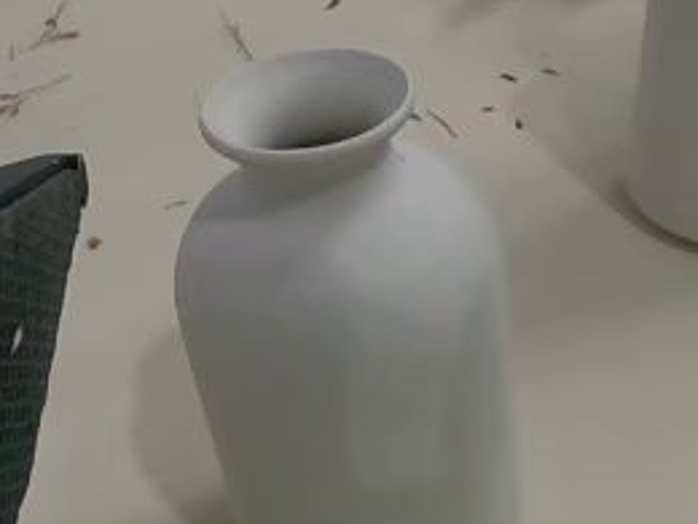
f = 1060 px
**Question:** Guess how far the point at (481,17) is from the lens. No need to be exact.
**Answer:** 21 in

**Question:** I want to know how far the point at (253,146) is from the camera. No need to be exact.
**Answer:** 8 in

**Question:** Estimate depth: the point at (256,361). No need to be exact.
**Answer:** 9 in

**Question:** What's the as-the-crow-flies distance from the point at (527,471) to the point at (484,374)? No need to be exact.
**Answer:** 3 in

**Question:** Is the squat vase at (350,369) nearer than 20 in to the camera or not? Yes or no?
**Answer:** Yes

